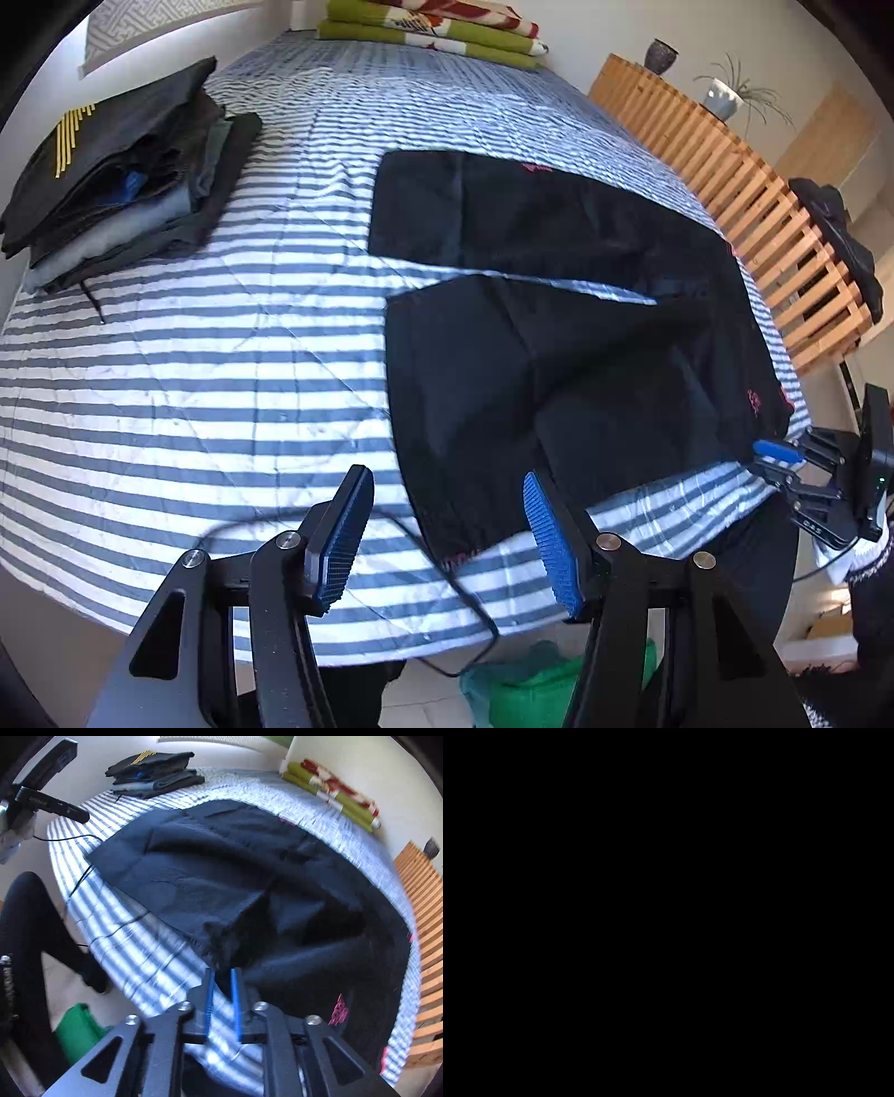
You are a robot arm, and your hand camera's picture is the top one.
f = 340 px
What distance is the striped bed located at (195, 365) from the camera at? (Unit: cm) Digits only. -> 20.7
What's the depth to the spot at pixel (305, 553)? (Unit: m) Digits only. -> 0.068
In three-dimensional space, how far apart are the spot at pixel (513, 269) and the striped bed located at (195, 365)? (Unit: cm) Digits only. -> 29.5
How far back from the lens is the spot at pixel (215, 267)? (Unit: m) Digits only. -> 0.240
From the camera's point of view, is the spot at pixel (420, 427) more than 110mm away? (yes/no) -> yes
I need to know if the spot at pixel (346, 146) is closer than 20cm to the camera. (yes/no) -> no
